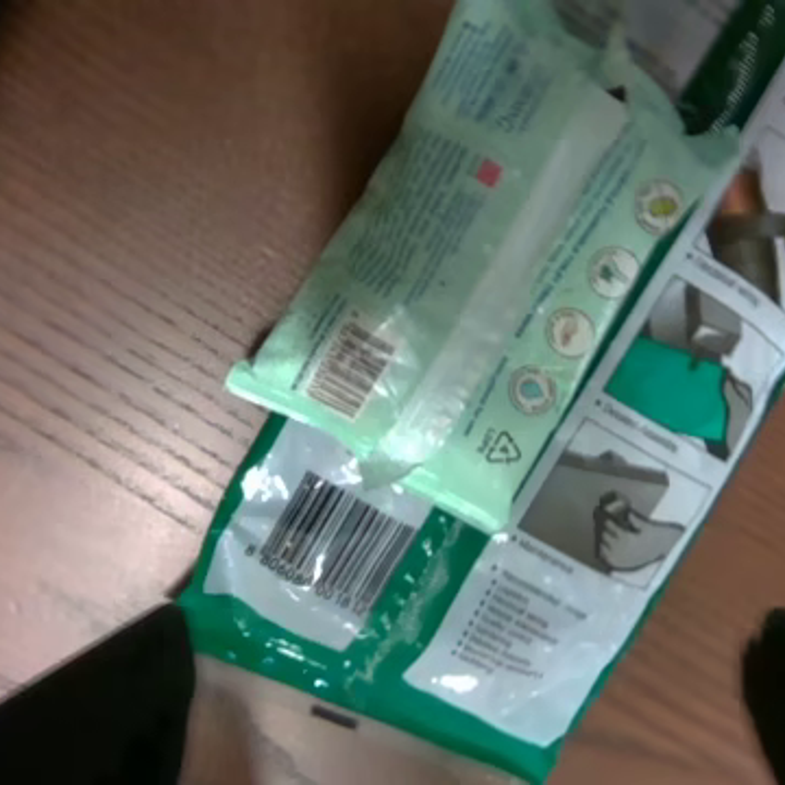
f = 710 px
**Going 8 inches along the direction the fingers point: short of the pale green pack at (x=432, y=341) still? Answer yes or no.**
No.

